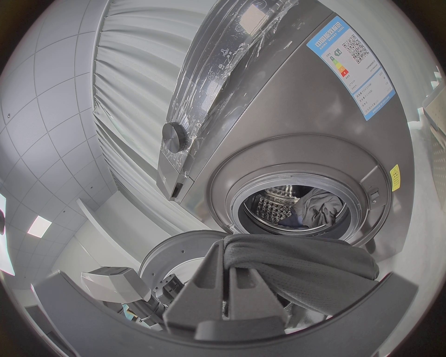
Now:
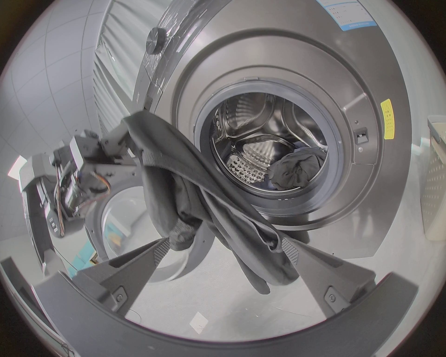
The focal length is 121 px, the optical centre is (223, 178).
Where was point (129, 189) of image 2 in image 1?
[181, 264]
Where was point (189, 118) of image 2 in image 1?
[224, 199]
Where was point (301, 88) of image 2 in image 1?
[325, 176]
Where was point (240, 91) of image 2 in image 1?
[274, 185]
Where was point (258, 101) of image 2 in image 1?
hidden
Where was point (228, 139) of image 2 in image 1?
hidden
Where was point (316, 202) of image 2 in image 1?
[345, 237]
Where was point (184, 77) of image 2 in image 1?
[215, 172]
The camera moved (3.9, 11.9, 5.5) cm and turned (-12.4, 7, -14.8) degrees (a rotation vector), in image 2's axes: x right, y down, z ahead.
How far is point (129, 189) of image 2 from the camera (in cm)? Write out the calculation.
In image 1: (181, 264)
Lens distortion: too large to triangulate
Depth by eye: about 28.6 cm
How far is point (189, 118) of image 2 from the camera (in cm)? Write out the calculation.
In image 1: (224, 199)
Lens distortion: too large to triangulate
Depth by eye: about 25.4 cm
